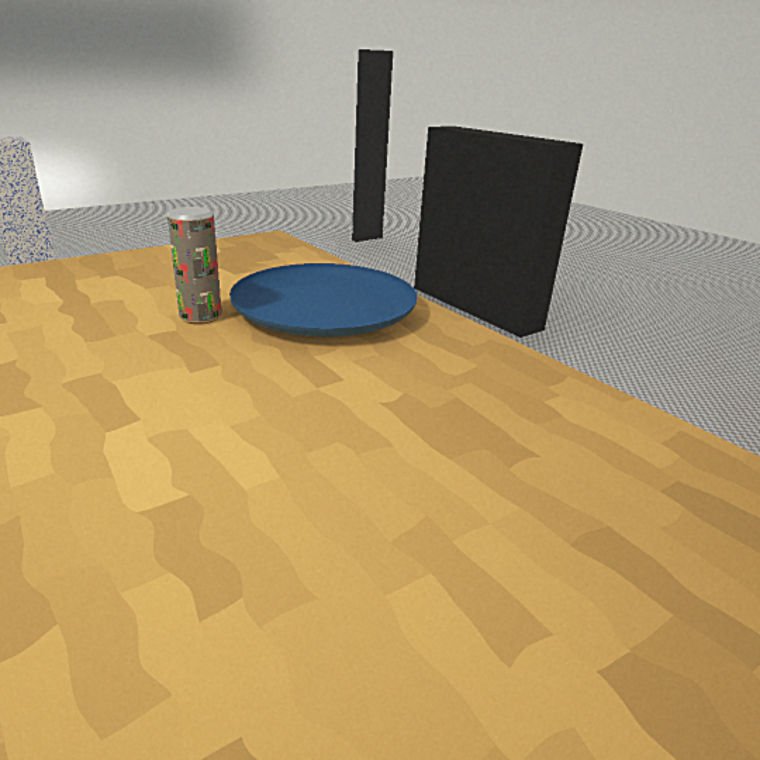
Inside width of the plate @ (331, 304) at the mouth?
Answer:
9.6 in
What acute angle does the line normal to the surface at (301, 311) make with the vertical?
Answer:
0 degrees
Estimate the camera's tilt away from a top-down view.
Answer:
62 degrees
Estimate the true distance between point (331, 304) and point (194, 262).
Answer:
7.5 in
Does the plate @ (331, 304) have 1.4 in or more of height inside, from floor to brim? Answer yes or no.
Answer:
No
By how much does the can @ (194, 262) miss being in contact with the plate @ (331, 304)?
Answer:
0.5 in
